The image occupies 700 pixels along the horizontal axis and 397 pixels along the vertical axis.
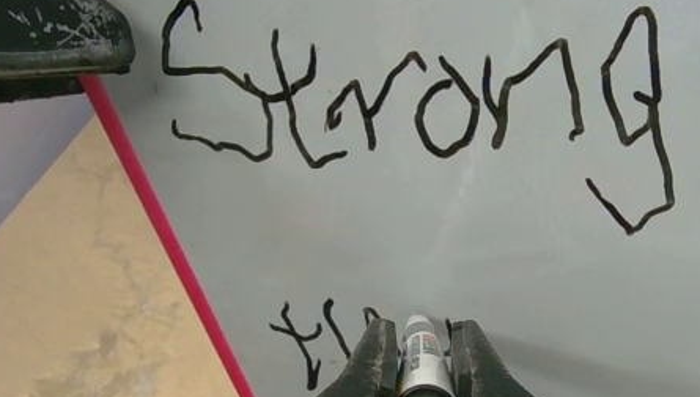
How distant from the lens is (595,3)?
0.530ft

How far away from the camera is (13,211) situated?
0.61m

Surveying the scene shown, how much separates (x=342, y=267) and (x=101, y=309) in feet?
1.08

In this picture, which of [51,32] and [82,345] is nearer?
[51,32]

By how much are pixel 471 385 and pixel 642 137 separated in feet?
0.34

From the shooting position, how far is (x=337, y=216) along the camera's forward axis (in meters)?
0.21

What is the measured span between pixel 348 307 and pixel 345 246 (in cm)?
2.6

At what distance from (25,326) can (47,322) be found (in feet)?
0.06

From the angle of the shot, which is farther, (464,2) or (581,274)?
(581,274)

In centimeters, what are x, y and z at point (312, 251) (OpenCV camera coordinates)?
(-1.2, 1.7, 22.4)

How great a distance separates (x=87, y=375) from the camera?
1.524 ft

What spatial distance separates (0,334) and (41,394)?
75 mm

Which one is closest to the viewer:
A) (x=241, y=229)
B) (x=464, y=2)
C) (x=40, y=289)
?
(x=464, y=2)

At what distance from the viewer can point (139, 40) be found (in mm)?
204

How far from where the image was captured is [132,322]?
48.0 cm

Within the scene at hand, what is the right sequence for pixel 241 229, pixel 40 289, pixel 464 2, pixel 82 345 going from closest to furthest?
pixel 464 2, pixel 241 229, pixel 82 345, pixel 40 289

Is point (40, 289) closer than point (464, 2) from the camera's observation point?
No

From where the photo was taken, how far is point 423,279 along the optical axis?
217mm

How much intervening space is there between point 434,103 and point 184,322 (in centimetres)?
32.7

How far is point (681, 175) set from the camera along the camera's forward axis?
0.577 feet

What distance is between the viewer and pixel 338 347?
24.4cm

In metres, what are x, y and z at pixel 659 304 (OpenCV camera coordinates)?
(0.095, 0.032, 0.198)

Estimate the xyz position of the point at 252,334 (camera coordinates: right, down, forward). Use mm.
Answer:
(-35, 50, 251)
